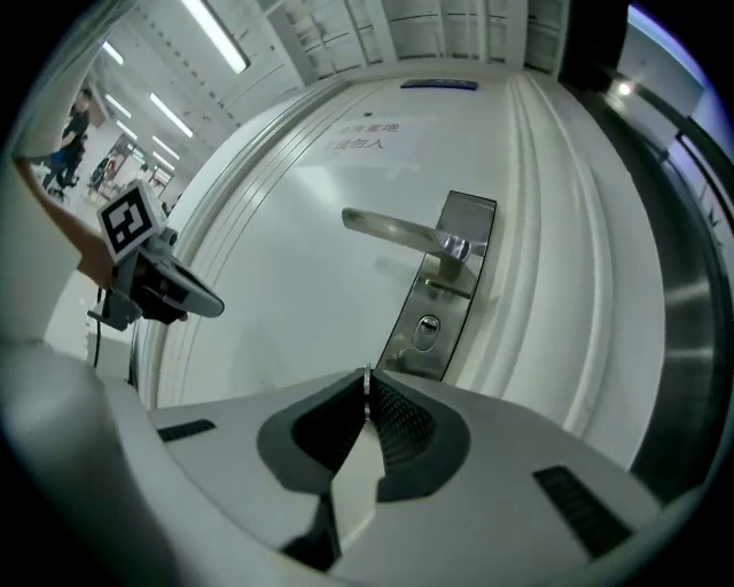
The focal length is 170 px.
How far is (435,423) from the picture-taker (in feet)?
0.174

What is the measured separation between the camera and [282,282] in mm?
275

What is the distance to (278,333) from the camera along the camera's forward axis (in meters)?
0.247

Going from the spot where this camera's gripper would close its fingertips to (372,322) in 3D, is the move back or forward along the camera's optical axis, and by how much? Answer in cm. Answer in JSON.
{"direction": "forward", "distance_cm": 10.2}

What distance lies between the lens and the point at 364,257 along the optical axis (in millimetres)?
240

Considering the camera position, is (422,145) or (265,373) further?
(422,145)

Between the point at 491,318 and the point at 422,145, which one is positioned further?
the point at 422,145

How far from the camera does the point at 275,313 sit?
0.260 meters

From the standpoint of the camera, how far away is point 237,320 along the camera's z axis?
0.941ft

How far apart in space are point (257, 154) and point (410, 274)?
783 mm

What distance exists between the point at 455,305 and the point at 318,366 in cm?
18.5

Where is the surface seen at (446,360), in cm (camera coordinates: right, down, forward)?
(8.0, 7.4, 16.4)

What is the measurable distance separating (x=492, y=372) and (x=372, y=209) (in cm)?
26.8

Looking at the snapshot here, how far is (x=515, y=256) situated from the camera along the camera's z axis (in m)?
0.161

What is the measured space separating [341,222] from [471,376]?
0.276 metres

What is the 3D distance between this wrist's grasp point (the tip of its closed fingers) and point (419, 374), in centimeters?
9.2

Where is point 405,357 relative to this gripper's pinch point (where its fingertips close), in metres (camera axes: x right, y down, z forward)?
(0.046, 0.020, 0.071)

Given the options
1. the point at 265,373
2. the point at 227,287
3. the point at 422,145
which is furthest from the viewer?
the point at 227,287

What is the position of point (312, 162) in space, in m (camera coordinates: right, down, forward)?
(-0.147, -0.328, 0.378)

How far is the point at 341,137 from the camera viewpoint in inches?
15.15

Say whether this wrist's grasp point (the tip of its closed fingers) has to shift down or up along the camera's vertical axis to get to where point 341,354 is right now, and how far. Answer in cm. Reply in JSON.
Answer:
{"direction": "down", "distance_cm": 2.9}

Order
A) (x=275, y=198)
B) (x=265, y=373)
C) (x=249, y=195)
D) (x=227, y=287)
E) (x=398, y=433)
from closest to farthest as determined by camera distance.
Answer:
(x=398, y=433) < (x=265, y=373) < (x=227, y=287) < (x=275, y=198) < (x=249, y=195)

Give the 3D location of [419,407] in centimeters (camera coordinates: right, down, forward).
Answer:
(2.1, 5.1, 6.4)

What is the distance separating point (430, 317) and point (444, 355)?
4.4 cm

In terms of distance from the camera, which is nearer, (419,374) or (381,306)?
(419,374)

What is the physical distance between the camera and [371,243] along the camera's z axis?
0.797ft

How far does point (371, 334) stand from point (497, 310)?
144 mm
